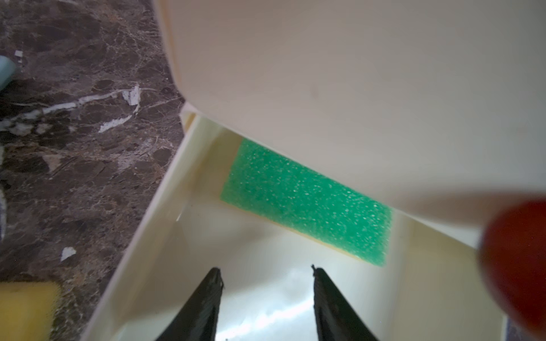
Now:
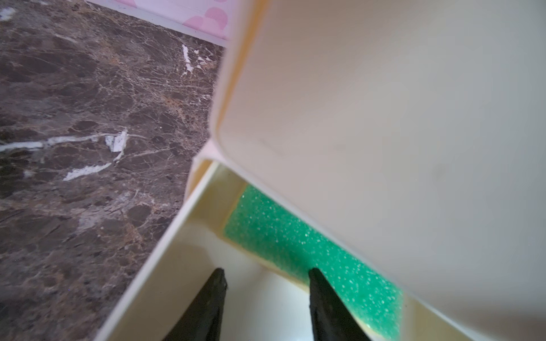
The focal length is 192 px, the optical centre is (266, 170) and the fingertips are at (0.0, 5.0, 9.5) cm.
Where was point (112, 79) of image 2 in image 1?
[116, 37]
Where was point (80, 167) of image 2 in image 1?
[108, 121]
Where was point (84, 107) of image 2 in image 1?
[99, 68]
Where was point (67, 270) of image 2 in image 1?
[118, 199]
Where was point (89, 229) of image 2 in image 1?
[126, 169]
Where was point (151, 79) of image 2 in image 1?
[150, 31]
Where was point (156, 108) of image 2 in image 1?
[160, 61]
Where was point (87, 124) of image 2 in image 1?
[105, 82]
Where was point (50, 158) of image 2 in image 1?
[84, 115]
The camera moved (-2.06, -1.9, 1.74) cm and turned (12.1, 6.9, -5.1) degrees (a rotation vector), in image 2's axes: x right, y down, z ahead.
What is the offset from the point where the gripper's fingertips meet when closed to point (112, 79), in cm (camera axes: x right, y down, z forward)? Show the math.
In image 1: (116, 37)
Lens distortion: small, but non-square pixels can throw off triangulation
Estimated depth ≈ 19.0 cm
Right of the camera ≈ -15.3 cm
Down from the camera ≈ -8.4 cm
From the fingertips = (right, down, depth) - fingertips = (-15.3, -8.4, 19.0) - (0.0, 5.0, 9.5) = (-15.3, -13.4, 9.5) cm
Between the fingers? no
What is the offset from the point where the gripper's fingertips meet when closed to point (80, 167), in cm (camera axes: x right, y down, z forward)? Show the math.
In image 1: (108, 121)
Lens distortion: small, but non-square pixels can throw off triangulation
Estimated depth ≈ 15.5 cm
Right of the camera = (x - centre x) · depth / focal length = (80 - 266) · 15.5 / 192 = -15.0 cm
Down from the camera = (y - centre y) · depth / focal length = (167 - 170) · 15.5 / 192 = -0.2 cm
From the fingertips = (right, down, depth) - fingertips = (-15.0, -0.2, 15.5) - (0.0, 5.0, 9.5) = (-15.0, -5.2, 6.0) cm
Between the fingers? no
